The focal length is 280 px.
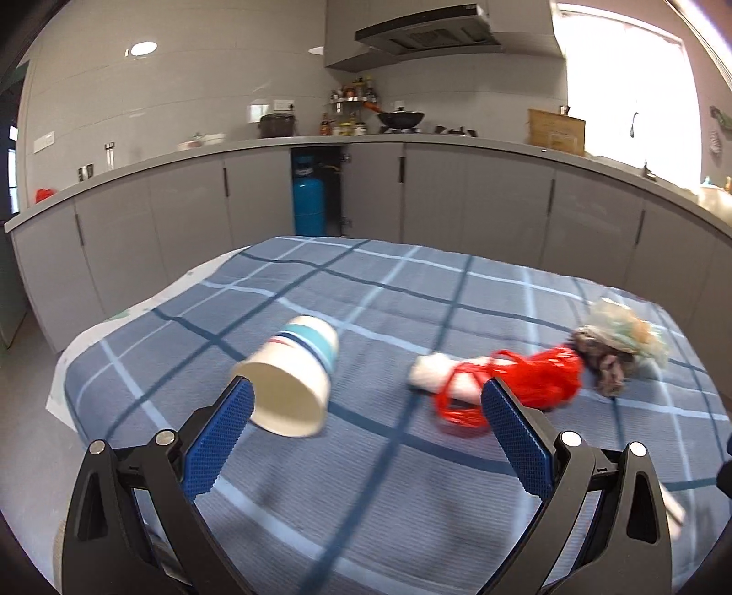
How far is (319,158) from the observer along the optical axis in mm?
1744

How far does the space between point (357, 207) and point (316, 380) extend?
5.700 ft

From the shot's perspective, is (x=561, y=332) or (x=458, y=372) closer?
(x=458, y=372)

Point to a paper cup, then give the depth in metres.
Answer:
[293, 377], 0.167 metres

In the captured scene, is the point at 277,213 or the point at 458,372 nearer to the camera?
the point at 458,372

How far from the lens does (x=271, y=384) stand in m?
0.175

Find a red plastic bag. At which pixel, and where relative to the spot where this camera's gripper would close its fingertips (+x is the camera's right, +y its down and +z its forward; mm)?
(521,382), offset (118, 27, 54)

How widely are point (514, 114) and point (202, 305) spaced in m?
1.899

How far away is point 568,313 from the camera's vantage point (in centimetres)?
32.3

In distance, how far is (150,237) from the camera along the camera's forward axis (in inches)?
39.43

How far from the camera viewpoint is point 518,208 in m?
1.089

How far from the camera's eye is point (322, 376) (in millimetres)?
192

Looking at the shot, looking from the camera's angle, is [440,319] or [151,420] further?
[440,319]

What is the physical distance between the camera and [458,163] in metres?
1.210

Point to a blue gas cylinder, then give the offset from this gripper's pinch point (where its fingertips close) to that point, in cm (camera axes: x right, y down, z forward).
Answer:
(309, 197), offset (-36.9, -70.2, 157.6)

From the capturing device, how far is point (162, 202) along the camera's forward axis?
0.989 metres

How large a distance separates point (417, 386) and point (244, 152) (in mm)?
1427

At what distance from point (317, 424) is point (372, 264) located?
319mm

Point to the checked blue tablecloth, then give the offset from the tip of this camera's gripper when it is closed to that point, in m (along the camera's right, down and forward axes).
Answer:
(320, 503), offset (-0.029, 0.094, 0.013)

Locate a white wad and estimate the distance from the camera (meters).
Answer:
(432,371), 0.224 meters

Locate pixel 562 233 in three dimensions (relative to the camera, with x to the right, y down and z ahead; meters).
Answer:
(0.847, -0.292, 0.978)

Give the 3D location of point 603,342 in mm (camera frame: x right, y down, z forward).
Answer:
(243, 42, 212)
